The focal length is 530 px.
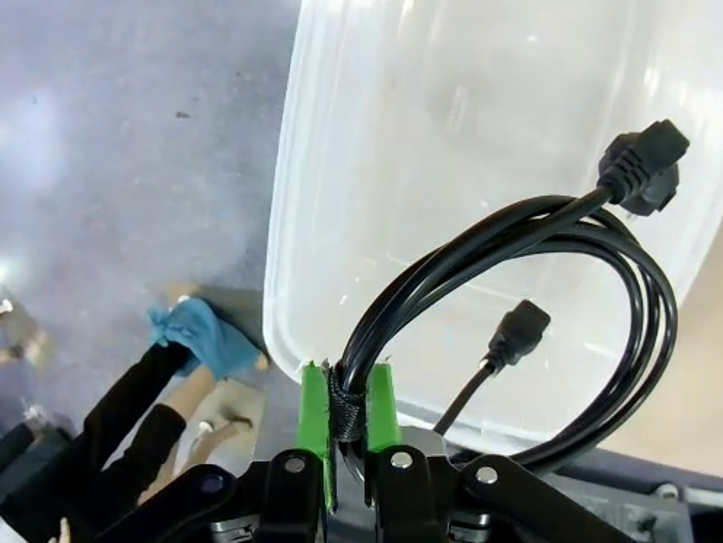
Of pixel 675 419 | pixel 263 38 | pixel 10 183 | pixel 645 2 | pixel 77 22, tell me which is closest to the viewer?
pixel 645 2

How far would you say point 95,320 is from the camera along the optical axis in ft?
6.23

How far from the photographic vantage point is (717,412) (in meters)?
0.38

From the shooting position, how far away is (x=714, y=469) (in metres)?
0.41

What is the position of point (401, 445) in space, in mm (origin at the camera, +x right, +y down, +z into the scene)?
(9, 38, 111)

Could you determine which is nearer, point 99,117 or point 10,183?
point 99,117

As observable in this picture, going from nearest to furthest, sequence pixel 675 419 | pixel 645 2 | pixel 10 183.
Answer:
pixel 645 2
pixel 675 419
pixel 10 183

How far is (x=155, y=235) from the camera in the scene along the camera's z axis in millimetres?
1618

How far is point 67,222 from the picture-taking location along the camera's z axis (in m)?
1.71

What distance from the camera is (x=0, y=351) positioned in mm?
2130

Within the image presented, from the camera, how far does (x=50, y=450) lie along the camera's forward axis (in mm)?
2429

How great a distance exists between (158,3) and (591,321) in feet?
4.52

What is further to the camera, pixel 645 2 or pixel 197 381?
pixel 197 381

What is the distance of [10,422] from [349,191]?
3.30 m

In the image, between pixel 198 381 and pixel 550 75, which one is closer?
pixel 550 75

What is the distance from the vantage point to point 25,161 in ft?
5.38

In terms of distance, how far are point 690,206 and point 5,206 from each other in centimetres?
223.4

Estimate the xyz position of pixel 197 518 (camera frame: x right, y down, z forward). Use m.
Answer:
(-0.031, 0.047, 0.090)

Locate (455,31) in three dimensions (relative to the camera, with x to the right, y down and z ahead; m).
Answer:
(0.058, -0.147, 0.298)

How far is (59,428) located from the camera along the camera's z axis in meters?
2.43

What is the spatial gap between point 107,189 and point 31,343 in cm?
110.2

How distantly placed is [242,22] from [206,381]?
1.03 metres

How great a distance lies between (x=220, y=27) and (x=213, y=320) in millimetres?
864
